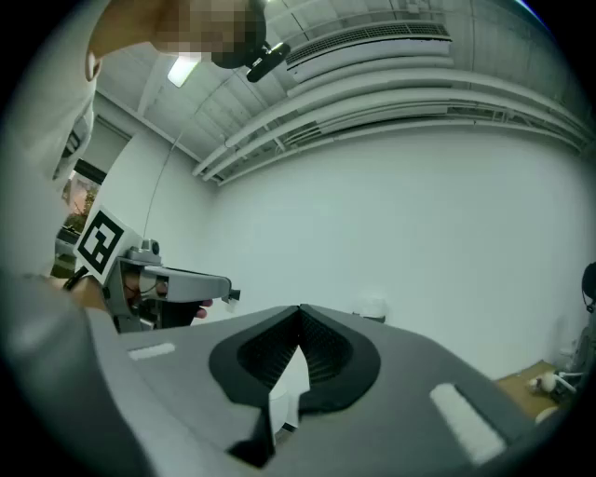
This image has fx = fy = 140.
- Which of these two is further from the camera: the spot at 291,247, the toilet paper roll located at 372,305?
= spot at 291,247
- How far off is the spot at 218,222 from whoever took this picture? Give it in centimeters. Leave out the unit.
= 181.5
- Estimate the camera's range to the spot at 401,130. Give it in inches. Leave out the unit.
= 36.0
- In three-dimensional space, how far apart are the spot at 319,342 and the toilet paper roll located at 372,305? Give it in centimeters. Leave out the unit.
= 68.0
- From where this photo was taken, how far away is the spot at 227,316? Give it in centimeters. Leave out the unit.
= 114.5
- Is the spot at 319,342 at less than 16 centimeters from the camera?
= Yes
